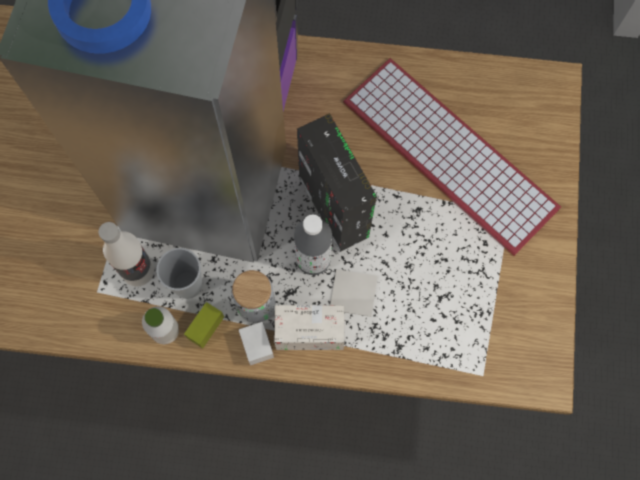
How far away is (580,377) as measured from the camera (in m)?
2.316

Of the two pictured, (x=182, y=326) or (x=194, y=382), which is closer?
(x=182, y=326)

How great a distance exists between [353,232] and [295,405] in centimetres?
92.2

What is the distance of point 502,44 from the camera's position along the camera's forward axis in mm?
2612

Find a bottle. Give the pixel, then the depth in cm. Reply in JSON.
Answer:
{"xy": [126, 255], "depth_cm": 140.8}

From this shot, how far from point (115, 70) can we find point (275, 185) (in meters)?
0.660

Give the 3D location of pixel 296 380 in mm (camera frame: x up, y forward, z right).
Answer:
(-244, 1507, -41)

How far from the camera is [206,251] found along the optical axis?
1.567 m

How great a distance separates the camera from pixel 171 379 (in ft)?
7.584

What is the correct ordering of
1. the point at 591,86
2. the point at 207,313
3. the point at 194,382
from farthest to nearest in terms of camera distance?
1. the point at 591,86
2. the point at 194,382
3. the point at 207,313

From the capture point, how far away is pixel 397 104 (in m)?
1.648

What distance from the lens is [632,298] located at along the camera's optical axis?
7.811ft

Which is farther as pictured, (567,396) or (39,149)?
(39,149)

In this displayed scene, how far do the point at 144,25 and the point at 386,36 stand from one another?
68.52 inches

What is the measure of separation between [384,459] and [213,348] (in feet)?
2.937

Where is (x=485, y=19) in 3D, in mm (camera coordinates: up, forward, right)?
(671, 2637, 504)

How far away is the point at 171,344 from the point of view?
152.5 cm

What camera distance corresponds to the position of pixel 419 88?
1.655 metres
